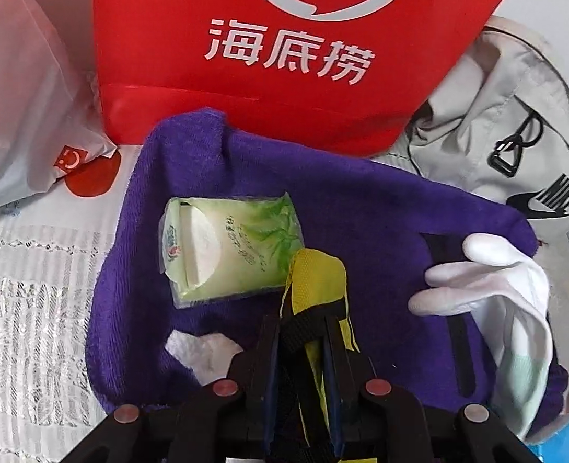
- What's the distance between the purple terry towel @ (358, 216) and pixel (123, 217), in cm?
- 15.8 centimeters
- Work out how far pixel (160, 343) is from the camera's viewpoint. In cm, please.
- About 14.2 centimeters.
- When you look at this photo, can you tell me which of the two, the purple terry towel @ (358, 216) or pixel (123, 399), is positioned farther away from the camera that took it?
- Probably the purple terry towel @ (358, 216).
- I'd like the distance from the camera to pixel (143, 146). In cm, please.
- The camera is 16.5 centimeters from pixel (143, 146).
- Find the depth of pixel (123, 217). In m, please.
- Somewhere near 0.145 meters.
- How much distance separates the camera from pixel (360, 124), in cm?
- Looks like 21.9 centimeters.
